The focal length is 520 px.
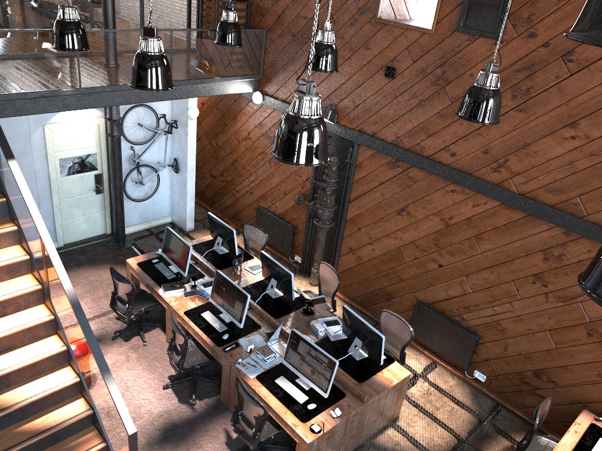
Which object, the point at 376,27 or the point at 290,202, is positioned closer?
the point at 376,27

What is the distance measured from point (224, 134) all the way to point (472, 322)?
19.1 feet

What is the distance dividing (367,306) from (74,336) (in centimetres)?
482

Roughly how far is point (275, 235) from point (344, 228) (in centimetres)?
171

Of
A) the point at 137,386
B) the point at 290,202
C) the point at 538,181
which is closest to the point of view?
the point at 538,181

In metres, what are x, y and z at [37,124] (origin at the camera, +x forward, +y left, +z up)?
(8.19, 4.14, 1.59)

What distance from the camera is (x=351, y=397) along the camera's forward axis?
5.95 meters

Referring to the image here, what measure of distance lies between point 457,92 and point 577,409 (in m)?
4.18

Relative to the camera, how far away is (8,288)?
527cm

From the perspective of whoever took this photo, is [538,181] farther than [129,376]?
No

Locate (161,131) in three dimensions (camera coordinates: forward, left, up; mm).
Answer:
(9385, 2503, 1688)

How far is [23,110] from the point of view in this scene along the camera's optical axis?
6.62 metres

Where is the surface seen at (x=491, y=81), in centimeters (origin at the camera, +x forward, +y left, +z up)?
(511, -186, 141)

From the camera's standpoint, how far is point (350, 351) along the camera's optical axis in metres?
6.53

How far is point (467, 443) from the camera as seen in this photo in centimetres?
650

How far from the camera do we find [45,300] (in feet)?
17.9

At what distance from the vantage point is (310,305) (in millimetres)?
7180

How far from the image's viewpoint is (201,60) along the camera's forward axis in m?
8.03

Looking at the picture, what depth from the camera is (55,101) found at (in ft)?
22.5

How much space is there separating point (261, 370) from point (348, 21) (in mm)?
4919

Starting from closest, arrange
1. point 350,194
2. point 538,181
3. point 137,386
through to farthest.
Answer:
point 538,181 < point 137,386 < point 350,194

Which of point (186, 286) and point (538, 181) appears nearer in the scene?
point (538, 181)

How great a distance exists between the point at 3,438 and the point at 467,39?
6470mm
